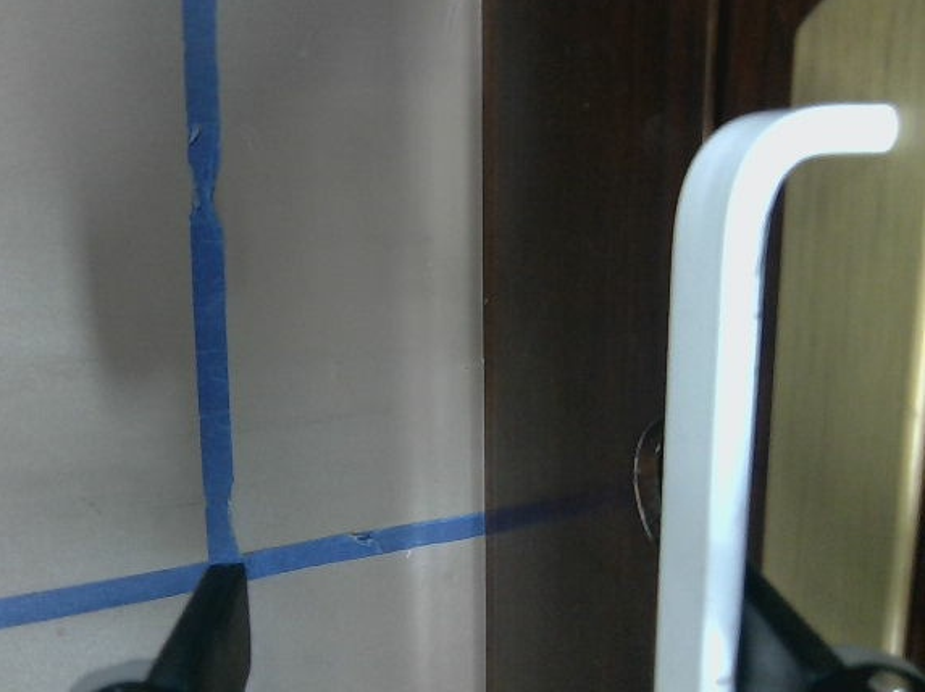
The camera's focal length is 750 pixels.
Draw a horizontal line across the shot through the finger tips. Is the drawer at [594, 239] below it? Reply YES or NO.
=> NO.
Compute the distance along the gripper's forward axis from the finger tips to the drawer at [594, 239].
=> Estimated 1.8 inches.
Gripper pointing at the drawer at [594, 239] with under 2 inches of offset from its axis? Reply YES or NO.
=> NO
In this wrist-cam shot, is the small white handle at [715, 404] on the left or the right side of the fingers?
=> Right!
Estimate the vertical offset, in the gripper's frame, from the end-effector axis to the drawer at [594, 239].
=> Shift 2.8 inches up.
